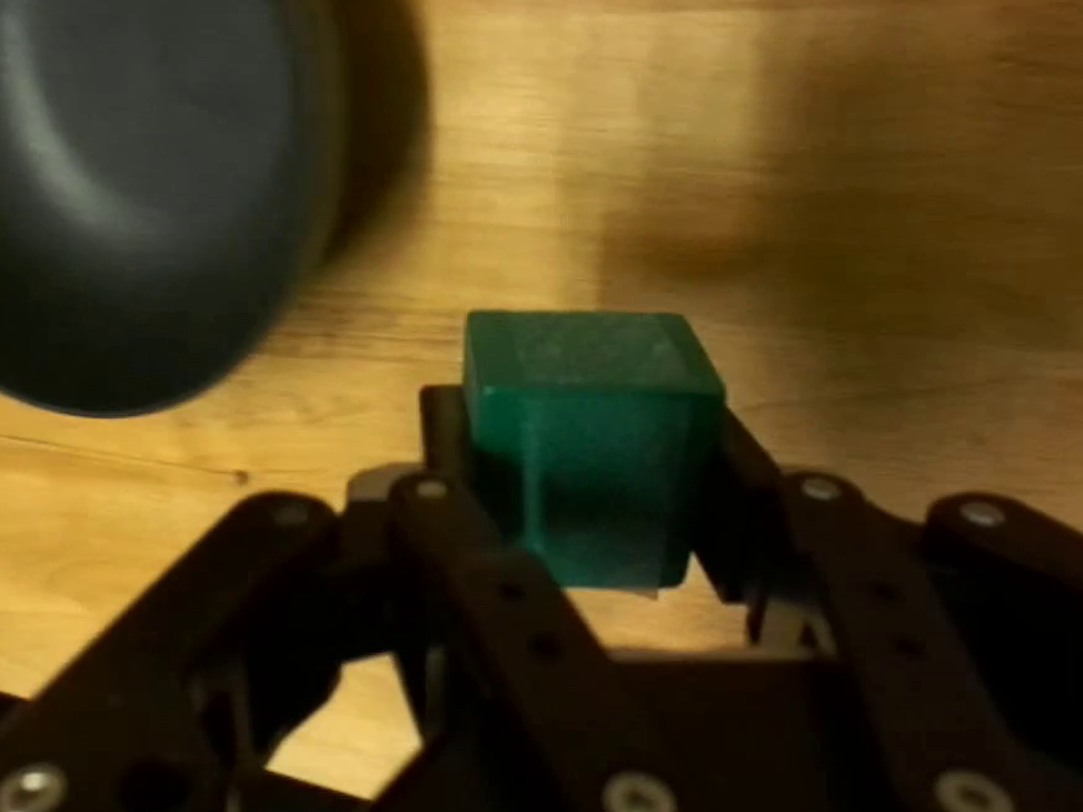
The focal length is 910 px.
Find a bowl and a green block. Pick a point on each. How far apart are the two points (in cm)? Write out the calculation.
Bowl: pixel (147, 140), depth ≈ 29.9 cm
Green block: pixel (595, 451), depth ≈ 14.2 cm
Difference across the image ≈ 14.9 cm
Depth difference = 29.9 - 14.2 = 15.7 cm
Distance = √(difference across the image² + depth difference²) = √(14.9² + 15.7²) = 21.6 cm
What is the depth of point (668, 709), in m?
0.090
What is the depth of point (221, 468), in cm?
35.3
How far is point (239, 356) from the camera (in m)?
0.244
